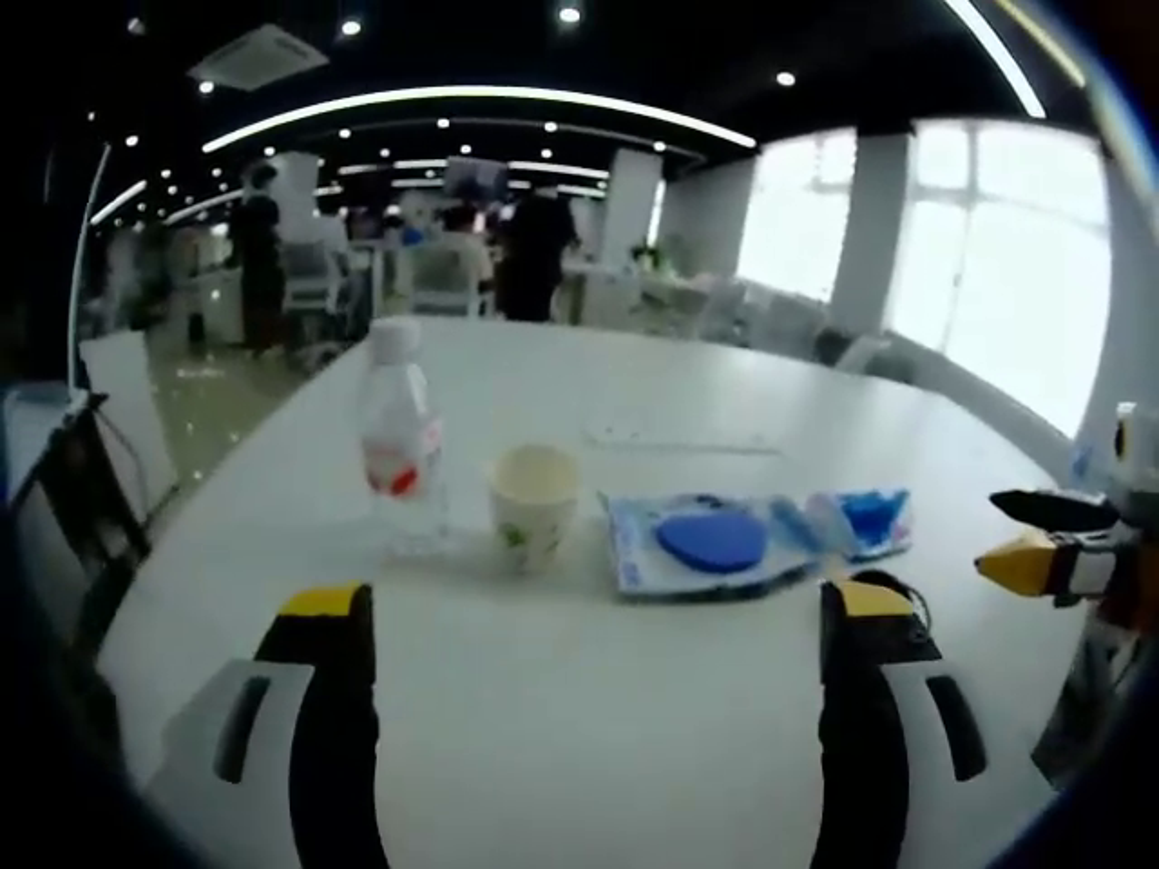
Question: How long is the pale round cup physically (inches)?
Answer: About 3.8 inches, I think.

Question: Please report the distance between the lens and the pale round cup. Use inches.
Answer: The depth is 10.9 inches.

Question: The pale round cup — how wide is it in reality (inches)?
Answer: Something like 2.2 inches.

